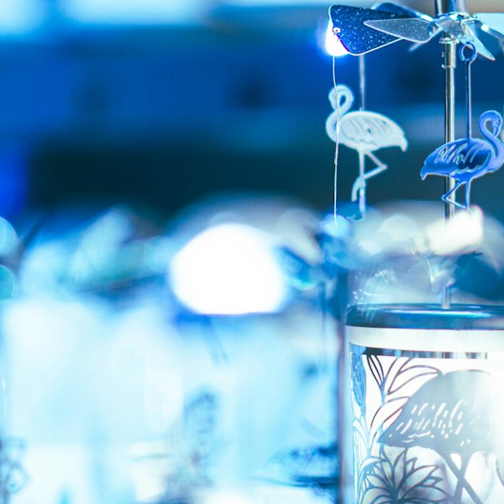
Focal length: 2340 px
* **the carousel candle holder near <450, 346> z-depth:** 0.673 metres
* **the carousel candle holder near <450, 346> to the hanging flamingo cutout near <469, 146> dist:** 0.059 metres
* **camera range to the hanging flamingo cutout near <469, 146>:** 0.685 metres
